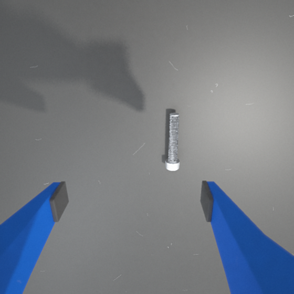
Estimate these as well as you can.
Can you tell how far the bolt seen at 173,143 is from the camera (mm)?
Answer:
199
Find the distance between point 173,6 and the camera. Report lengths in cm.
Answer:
16.6
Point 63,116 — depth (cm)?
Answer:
20.2
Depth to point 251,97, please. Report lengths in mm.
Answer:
191
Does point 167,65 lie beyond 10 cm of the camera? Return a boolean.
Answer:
true
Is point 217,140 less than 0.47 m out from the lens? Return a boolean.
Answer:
true
